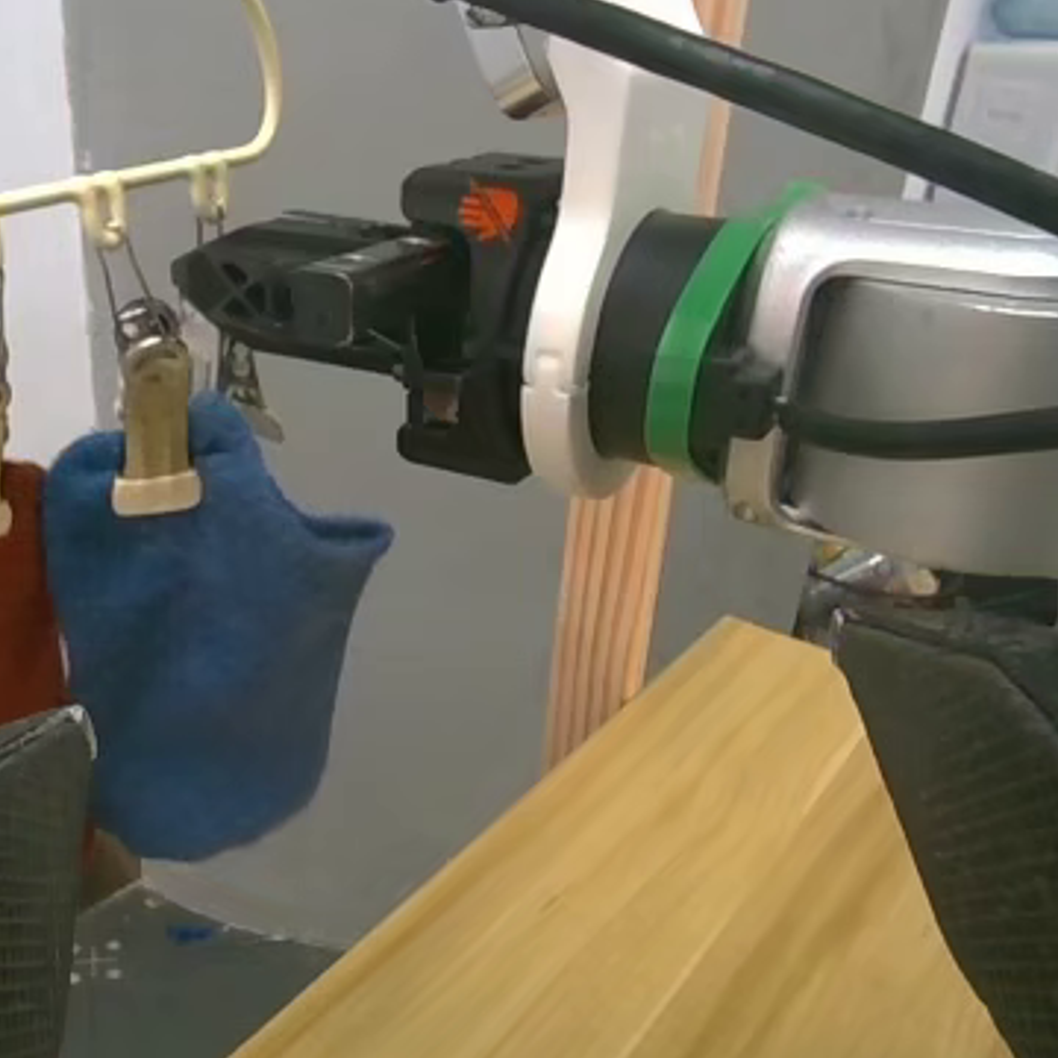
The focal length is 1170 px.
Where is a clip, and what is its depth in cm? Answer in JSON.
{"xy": [157, 480], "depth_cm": 24.0}
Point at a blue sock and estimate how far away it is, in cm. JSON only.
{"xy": [210, 612], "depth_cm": 26.1}
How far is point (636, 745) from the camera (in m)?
0.49
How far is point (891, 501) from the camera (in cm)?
19.0
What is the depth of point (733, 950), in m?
0.39
